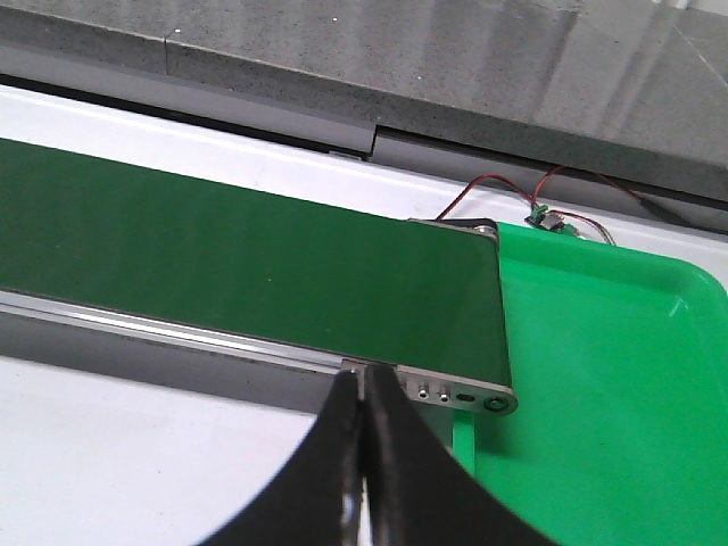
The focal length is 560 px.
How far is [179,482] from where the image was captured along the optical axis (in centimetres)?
34.2

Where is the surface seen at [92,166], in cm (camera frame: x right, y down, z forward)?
(-20.6, -7.2, 43.6)

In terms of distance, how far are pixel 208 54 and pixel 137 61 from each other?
7.9 cm

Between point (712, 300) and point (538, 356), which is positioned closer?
point (538, 356)

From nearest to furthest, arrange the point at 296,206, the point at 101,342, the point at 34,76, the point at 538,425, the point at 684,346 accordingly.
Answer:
the point at 101,342
the point at 538,425
the point at 296,206
the point at 684,346
the point at 34,76

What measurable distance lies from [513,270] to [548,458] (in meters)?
0.195

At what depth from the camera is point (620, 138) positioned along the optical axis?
57.6cm

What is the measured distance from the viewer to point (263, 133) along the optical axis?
0.633 m

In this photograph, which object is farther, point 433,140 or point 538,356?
point 433,140

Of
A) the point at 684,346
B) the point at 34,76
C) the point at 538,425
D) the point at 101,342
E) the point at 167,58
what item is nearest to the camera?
the point at 101,342

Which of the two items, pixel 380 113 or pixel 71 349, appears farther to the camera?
pixel 380 113

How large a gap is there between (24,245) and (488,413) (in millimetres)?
319

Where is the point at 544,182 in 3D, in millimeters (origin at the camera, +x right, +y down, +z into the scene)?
(203, -85, 621)

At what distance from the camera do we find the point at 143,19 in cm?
58.8

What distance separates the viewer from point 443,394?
1.151 ft

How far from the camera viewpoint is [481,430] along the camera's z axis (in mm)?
401

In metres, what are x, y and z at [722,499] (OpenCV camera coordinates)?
(0.251, 0.166, 0.389)

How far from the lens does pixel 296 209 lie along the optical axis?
1.455 feet

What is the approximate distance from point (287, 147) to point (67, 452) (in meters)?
0.390

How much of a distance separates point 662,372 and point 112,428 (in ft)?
1.391

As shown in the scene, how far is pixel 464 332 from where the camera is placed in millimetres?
377

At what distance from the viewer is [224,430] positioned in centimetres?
37.3

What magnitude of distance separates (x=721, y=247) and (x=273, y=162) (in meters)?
0.501
